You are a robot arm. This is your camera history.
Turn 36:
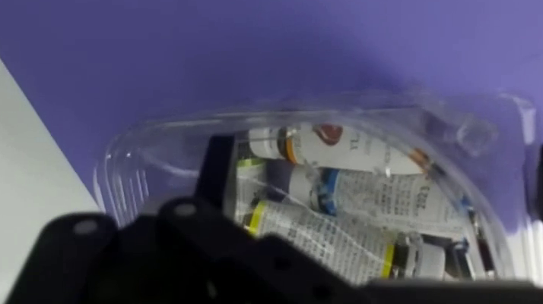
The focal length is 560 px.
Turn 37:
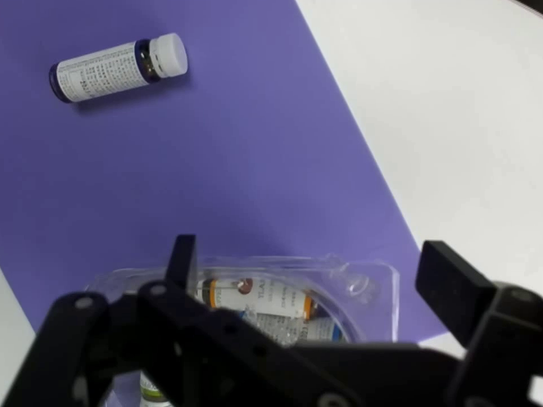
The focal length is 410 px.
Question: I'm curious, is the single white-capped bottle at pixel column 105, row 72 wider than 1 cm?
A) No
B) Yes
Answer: B) Yes

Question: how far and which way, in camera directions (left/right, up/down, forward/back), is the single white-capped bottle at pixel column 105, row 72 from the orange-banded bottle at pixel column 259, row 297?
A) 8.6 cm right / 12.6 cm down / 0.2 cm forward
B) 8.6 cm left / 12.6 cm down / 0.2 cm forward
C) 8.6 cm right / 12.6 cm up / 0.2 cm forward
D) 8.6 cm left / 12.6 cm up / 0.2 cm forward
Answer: D) 8.6 cm left / 12.6 cm up / 0.2 cm forward

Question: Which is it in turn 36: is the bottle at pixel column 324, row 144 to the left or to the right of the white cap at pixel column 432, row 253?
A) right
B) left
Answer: B) left

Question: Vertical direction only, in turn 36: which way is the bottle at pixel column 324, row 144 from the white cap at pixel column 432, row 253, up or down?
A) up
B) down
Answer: A) up

